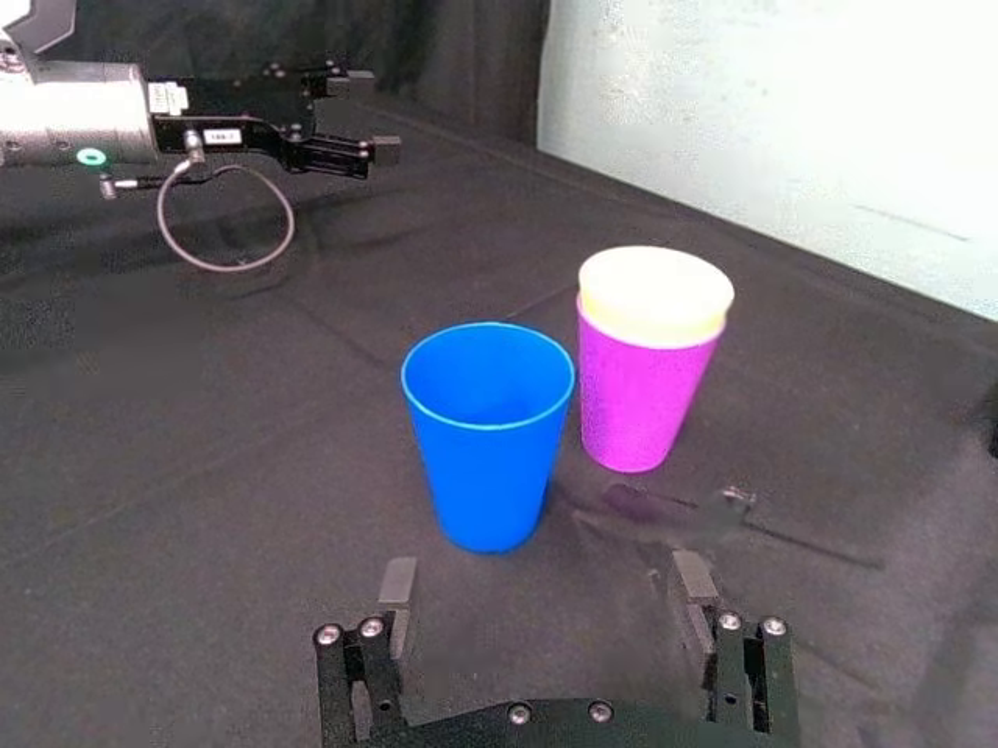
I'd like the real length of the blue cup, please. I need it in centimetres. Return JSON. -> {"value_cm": 9.3}
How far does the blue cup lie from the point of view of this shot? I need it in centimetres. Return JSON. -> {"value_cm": 20.2}
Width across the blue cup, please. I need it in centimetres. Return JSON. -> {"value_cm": 5.6}
